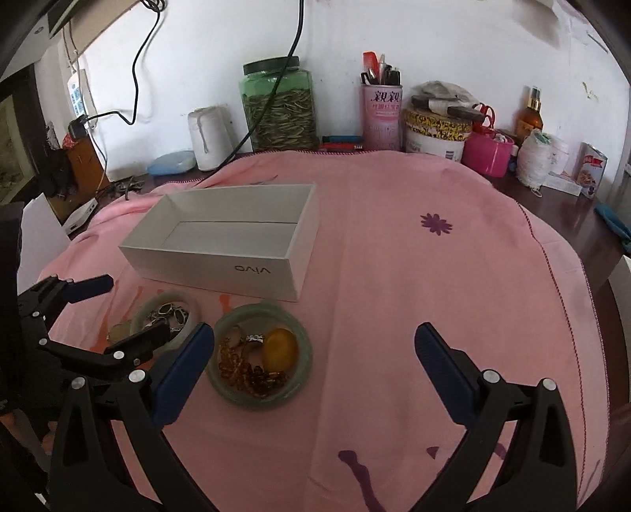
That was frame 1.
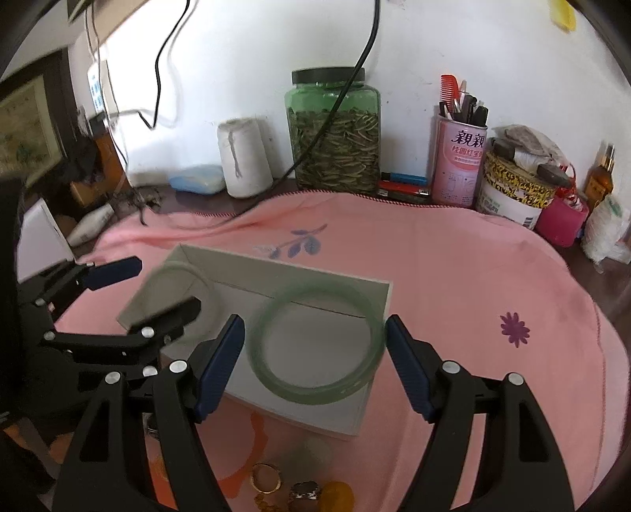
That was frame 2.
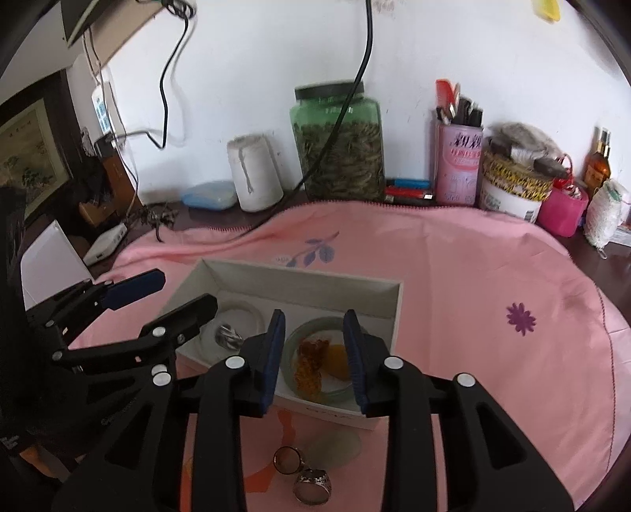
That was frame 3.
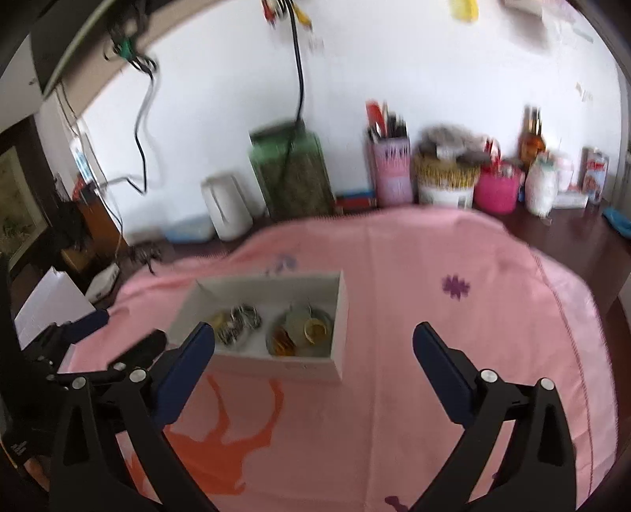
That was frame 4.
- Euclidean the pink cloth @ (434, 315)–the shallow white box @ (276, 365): 15.7 cm.
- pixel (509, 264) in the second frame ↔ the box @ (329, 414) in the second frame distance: 22.4 cm.
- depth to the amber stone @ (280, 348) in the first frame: 13.8 cm.
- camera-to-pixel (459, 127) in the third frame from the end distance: 20.1 cm.
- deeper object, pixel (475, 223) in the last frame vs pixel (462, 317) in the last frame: Pixel (475, 223) in the last frame.
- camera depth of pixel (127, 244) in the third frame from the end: 28.8 cm.
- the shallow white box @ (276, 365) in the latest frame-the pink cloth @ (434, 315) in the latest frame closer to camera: The shallow white box.
